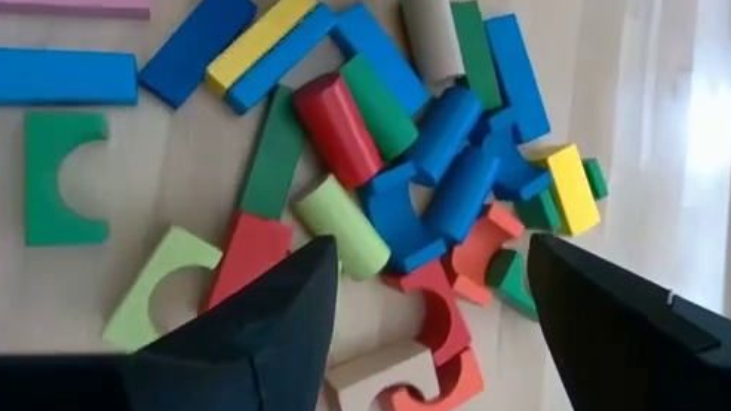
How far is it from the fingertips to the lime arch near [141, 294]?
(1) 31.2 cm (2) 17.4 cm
(2) 17.4 cm
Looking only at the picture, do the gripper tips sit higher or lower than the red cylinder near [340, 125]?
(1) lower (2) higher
(1) lower
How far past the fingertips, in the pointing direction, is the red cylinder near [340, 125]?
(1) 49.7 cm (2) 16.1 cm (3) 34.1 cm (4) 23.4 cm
(2) 16.1 cm
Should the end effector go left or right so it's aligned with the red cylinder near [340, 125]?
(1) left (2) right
(1) left
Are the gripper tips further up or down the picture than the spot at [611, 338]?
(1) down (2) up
(2) up
